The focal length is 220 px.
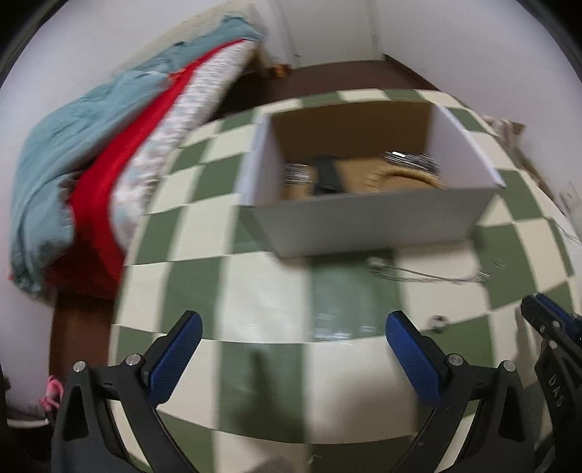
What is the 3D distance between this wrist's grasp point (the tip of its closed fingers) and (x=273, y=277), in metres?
0.059

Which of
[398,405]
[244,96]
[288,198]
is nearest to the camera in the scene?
[398,405]

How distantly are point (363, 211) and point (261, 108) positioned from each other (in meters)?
0.339

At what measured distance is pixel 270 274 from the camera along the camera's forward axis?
0.619 feet

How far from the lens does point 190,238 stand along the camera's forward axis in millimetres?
233

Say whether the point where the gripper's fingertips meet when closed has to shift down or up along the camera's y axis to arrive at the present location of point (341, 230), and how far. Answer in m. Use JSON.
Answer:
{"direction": "up", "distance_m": 0.046}

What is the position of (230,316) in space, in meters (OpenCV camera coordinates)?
(-0.053, 0.059, 0.178)

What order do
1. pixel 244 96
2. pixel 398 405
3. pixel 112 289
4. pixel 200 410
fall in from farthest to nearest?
pixel 244 96 > pixel 112 289 > pixel 200 410 > pixel 398 405

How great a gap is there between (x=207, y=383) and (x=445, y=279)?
0.214 m

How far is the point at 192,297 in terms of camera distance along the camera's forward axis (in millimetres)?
195

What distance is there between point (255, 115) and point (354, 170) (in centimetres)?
23.3

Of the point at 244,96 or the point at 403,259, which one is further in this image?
the point at 244,96

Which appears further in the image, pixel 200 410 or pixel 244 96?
pixel 244 96

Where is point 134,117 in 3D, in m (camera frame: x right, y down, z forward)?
(-0.492, -0.400, 0.474)

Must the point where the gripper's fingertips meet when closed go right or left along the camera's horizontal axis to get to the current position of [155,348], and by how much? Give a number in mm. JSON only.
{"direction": "left", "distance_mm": 56}

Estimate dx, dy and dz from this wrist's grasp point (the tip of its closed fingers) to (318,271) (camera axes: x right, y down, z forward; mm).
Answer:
(21, -14, 49)

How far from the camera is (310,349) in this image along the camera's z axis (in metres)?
0.151

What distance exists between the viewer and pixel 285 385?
0.141 meters

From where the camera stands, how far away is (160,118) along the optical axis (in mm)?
442

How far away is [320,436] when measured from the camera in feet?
0.380

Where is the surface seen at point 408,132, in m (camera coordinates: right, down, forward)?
(0.124, -0.122, 0.193)

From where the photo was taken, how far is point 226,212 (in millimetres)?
238

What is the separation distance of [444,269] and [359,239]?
0.260ft

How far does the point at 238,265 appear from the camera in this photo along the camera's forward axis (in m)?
0.200

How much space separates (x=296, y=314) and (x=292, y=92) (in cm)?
169.2

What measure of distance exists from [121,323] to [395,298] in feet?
0.963

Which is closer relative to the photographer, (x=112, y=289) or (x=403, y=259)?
(x=403, y=259)
